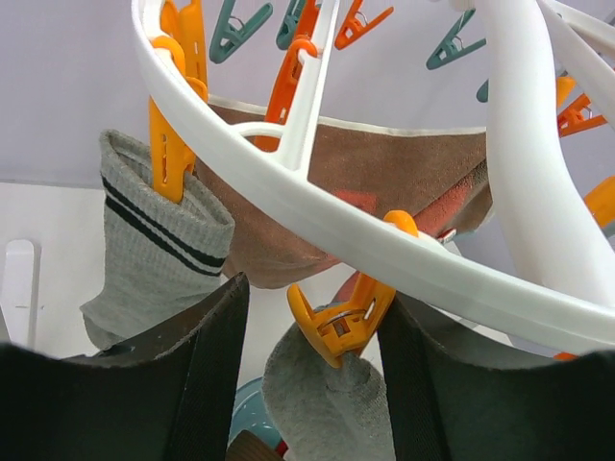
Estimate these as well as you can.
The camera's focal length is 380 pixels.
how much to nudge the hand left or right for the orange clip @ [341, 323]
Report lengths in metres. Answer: Roughly 0.011 metres right.
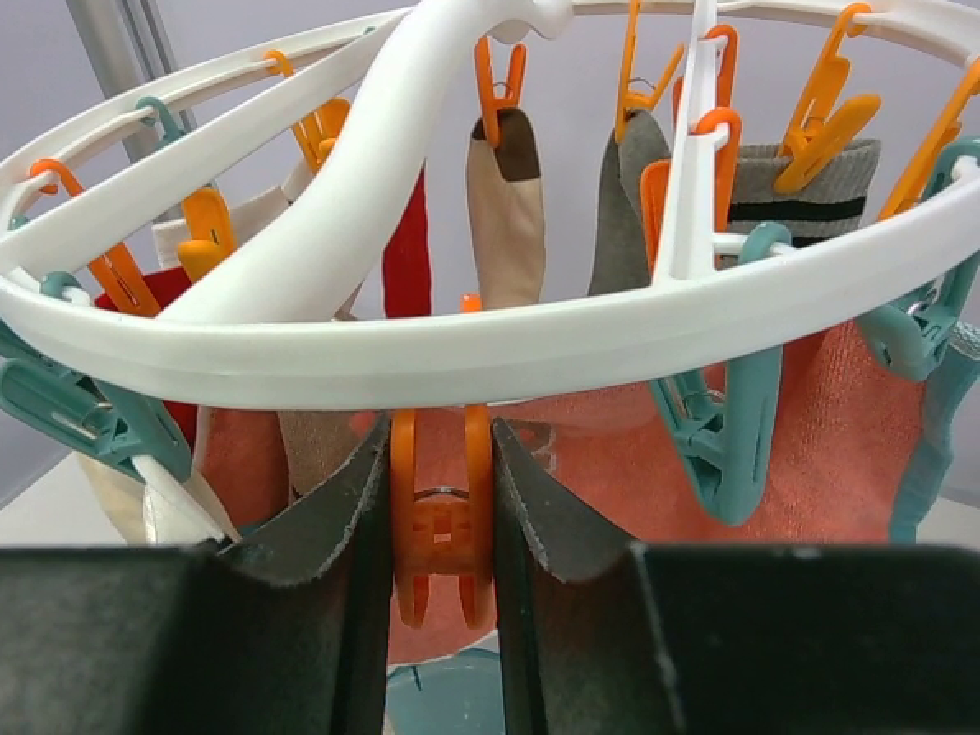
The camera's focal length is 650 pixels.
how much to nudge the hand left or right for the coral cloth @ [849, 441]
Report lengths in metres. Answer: Roughly 0.163 metres right.
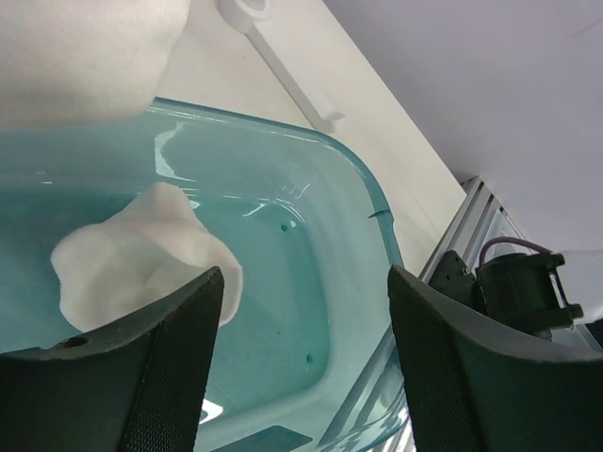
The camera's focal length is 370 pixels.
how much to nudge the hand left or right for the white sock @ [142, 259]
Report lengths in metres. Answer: Roughly 0.092 metres left.
